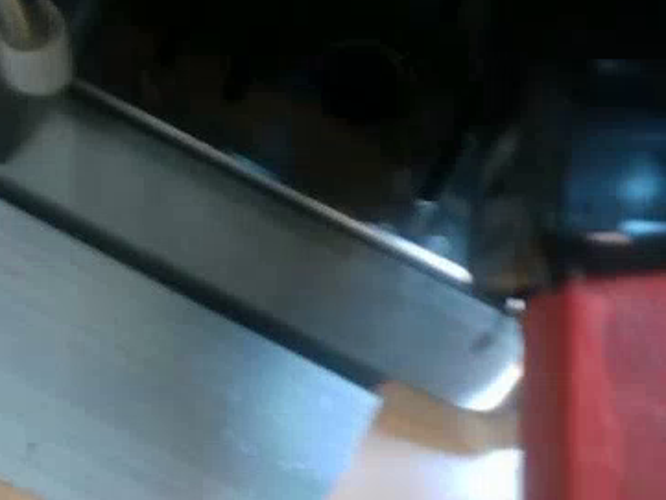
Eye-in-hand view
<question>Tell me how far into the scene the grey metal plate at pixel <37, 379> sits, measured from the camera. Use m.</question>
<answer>approx. 0.231 m</answer>
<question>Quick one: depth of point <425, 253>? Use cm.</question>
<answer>approx. 23.8 cm</answer>
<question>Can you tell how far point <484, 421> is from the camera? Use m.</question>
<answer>approx. 0.287 m</answer>
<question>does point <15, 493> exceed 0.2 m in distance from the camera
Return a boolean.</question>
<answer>true</answer>
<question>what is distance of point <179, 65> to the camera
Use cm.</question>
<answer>approx. 24.3 cm</answer>
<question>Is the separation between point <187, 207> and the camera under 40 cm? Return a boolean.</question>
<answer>true</answer>
